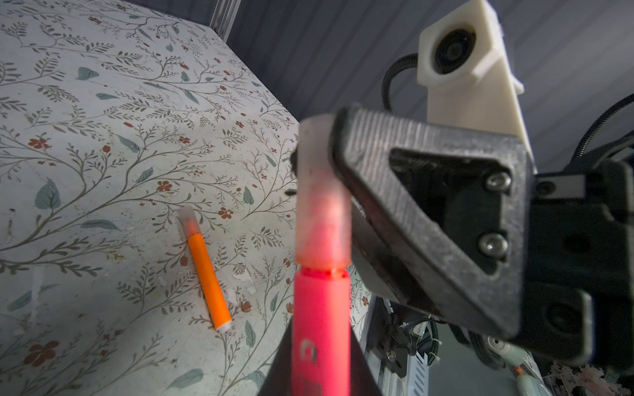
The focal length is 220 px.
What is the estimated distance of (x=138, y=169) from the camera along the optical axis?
260mm

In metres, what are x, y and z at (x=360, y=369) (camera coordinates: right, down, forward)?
(0.013, 0.049, 0.068)

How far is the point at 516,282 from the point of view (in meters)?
0.071

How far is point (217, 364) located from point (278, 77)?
659 mm

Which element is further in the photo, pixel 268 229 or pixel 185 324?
pixel 268 229

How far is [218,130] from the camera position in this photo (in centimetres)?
38.7

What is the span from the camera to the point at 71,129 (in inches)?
9.43

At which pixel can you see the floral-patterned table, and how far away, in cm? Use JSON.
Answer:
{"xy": [103, 137], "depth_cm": 25.6}

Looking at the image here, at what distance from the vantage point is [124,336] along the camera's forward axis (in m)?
0.175

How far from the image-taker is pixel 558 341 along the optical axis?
0.064 metres

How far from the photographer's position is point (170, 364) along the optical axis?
182 millimetres

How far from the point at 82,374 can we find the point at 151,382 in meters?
0.043

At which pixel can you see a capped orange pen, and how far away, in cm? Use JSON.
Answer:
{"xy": [205, 274], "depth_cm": 22.7}

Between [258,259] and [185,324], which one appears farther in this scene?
[258,259]

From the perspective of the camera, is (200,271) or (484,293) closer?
(484,293)

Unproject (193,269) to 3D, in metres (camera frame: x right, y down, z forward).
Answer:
(-0.130, 0.071, 0.233)

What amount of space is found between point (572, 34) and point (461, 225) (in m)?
0.600

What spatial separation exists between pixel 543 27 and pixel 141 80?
713mm

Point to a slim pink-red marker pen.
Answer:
(321, 325)

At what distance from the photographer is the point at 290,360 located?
72 mm
